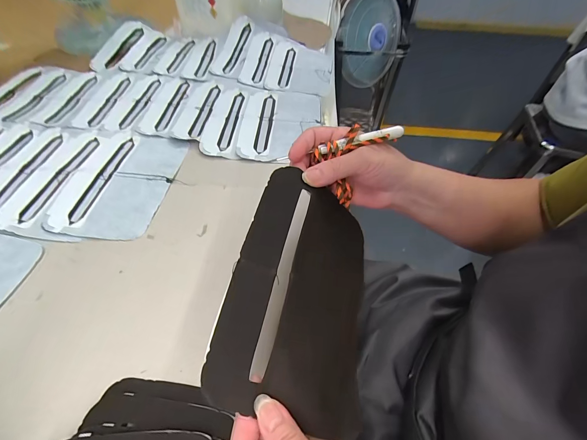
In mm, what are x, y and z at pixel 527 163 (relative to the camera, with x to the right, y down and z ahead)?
(879, -210, 1089)

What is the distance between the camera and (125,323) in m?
0.286

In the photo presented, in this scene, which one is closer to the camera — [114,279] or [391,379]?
[114,279]

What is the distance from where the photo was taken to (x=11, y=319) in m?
0.291

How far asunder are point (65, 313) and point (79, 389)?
0.270ft

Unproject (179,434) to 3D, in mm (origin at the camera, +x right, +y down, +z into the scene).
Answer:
(-89, 167, 226)

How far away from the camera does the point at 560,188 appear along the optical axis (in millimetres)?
284

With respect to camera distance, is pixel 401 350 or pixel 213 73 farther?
pixel 213 73

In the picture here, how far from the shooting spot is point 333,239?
285 millimetres

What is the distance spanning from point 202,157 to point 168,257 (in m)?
0.175

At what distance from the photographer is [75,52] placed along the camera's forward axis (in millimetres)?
680

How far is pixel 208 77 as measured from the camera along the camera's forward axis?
1.961 ft

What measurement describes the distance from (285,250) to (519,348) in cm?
18.9

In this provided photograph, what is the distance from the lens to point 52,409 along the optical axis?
23.9 cm

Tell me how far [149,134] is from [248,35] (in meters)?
0.391

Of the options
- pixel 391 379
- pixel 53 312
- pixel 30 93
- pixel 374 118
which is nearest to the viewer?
pixel 53 312

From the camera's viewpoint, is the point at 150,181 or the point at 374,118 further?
the point at 374,118

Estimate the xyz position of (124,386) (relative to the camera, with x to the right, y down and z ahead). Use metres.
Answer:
(-0.146, 0.144, 0.251)

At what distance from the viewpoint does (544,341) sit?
0.204 meters

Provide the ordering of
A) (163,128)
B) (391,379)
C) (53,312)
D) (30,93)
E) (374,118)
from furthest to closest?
(374,118), (30,93), (163,128), (391,379), (53,312)

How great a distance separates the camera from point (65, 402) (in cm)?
24.3

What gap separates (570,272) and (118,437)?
357 millimetres

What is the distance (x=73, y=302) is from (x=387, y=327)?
15.81 inches
